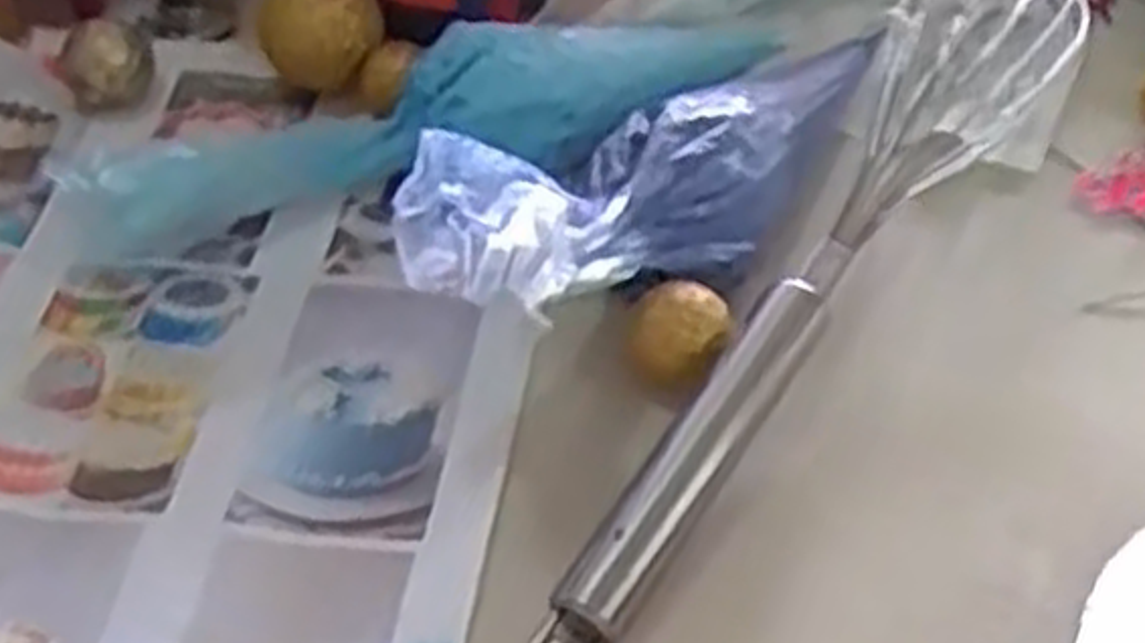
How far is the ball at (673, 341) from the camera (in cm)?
38.5
